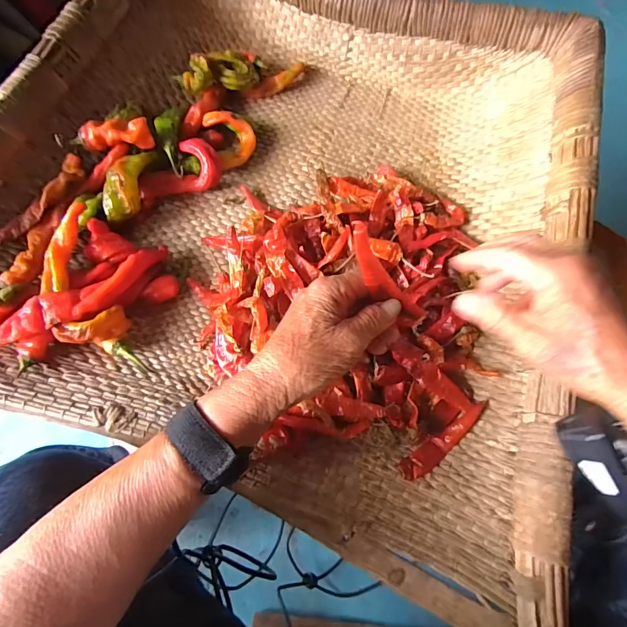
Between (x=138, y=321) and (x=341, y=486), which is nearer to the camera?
(x=341, y=486)

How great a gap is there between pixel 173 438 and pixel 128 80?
455mm

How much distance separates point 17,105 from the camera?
1.253 feet

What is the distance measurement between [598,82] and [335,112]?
30.2 cm

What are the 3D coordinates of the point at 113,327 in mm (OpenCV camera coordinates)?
(-185, 13, 355)

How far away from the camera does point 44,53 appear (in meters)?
0.40

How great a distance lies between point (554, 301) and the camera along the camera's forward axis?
228 mm

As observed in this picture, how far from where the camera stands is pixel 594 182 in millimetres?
371

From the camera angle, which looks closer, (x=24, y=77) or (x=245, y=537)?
(x=24, y=77)

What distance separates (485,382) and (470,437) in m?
0.05

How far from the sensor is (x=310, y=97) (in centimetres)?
54.8

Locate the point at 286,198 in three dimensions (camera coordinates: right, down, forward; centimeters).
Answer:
(-3.3, -13.9, 46.3)

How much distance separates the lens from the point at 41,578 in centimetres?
19.1

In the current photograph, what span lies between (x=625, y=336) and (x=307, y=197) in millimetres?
347

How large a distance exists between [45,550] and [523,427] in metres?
0.35

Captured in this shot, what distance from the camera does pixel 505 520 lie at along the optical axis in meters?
0.32

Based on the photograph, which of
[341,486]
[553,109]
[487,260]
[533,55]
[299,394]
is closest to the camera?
[299,394]

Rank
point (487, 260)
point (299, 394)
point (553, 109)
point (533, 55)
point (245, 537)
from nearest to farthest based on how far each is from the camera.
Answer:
point (299, 394) → point (487, 260) → point (553, 109) → point (533, 55) → point (245, 537)

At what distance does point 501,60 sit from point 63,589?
67.3cm

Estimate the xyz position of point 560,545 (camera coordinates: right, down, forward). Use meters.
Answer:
(0.185, 0.174, 0.289)

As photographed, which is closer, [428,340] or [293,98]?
[428,340]

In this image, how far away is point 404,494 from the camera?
13.30 inches

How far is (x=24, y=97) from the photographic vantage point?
1.261ft
